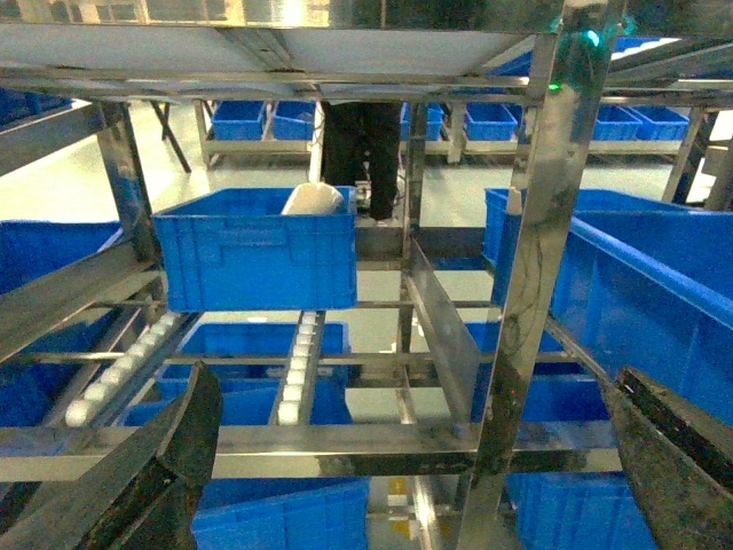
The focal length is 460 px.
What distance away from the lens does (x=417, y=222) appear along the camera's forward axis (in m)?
1.140

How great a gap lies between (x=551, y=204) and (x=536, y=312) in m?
0.095

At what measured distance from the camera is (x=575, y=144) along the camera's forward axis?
0.313 metres

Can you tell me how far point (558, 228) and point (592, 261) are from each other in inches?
12.22

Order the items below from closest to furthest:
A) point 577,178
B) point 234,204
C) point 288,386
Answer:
point 577,178, point 288,386, point 234,204

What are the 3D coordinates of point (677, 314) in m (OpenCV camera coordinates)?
(0.292, 0.029, 0.449)

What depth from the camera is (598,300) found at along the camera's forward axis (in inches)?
23.91

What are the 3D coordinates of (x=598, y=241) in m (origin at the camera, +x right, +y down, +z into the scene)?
(0.276, -0.055, 0.579)

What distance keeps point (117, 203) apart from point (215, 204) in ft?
0.819

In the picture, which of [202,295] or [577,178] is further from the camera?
[202,295]

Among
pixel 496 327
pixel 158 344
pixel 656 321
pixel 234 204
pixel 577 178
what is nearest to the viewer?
pixel 577 178

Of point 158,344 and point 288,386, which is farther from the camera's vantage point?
point 158,344

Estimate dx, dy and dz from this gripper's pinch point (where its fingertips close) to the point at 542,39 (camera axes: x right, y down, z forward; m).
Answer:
(0.096, -0.180, 0.195)

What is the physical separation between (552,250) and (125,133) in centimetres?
94.9

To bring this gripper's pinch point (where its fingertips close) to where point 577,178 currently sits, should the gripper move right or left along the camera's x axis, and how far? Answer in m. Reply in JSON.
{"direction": "right", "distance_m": 0.132}

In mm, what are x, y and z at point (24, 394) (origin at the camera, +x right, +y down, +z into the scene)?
(-601, 187, 779)

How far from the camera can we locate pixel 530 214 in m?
0.337

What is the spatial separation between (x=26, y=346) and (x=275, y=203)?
1.844 ft

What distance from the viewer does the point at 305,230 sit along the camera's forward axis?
0.727m

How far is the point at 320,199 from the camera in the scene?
3.192ft

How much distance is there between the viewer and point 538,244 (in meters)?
0.350

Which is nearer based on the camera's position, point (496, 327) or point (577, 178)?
point (577, 178)

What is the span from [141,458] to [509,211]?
33.0cm

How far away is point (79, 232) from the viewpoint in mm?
1184

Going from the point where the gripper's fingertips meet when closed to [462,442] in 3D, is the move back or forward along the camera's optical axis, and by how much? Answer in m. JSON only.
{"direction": "forward", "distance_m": 0.379}

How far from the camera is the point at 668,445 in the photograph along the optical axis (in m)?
0.078

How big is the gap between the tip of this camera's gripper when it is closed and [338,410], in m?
0.901
